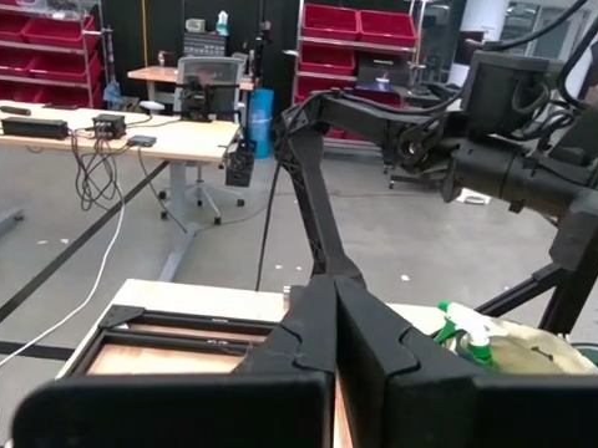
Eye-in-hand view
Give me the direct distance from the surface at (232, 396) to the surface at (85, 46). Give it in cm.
approximately 477.3 centimetres
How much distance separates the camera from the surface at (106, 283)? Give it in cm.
approximately 218.7 centimetres
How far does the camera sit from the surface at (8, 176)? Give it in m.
approximately 3.341 metres
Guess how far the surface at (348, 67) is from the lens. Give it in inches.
approximately 159.2 inches
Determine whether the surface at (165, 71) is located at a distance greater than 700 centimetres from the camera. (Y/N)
N
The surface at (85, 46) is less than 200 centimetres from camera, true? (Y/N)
N
